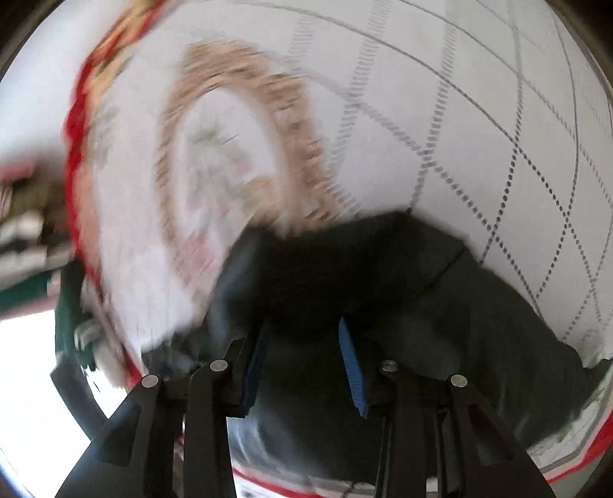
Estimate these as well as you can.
How far away from the viewer does the spot at pixel <379, 264> sit (inches)?
=> 4.1
From where this photo was taken, how far away is the spot at pixel <286, 165> (inches)?
=> 4.5
Estimate depth: the spot at pixel <310, 185>. Give it in inches.
=> 4.4
distance from camera to the spot at pixel <454, 113> (inches)?
=> 2.8
What is the true 3D distance from the spot at pixel <286, 165> to the spot at pixel <454, 113> (inches)?
=> 3.4
